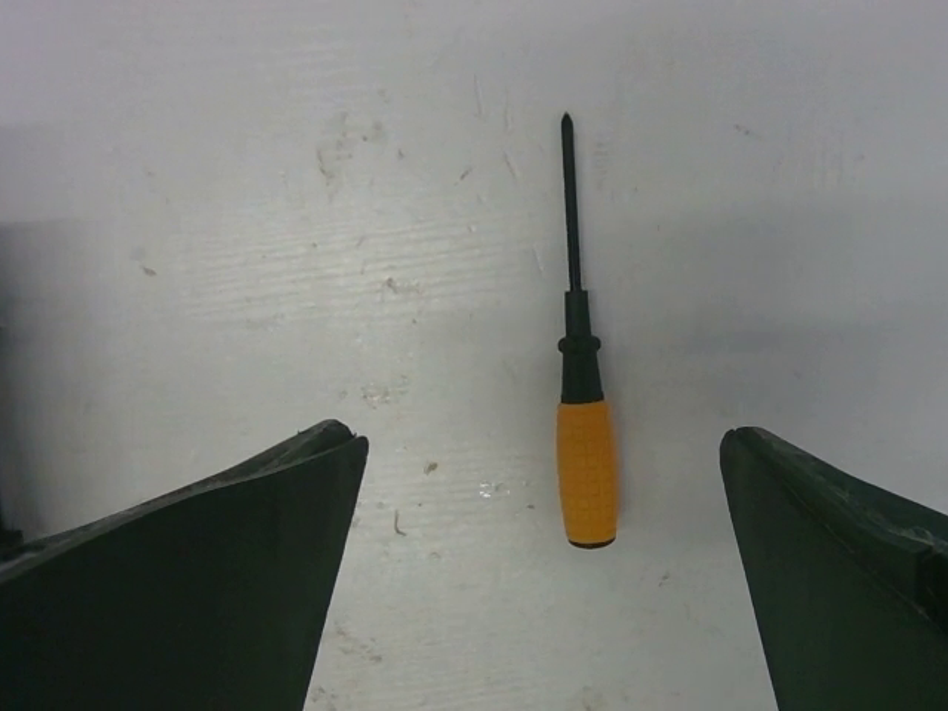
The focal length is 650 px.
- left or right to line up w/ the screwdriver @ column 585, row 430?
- Right, as far as I can tell.
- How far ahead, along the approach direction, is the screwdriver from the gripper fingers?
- About 0.049 m, forward only.
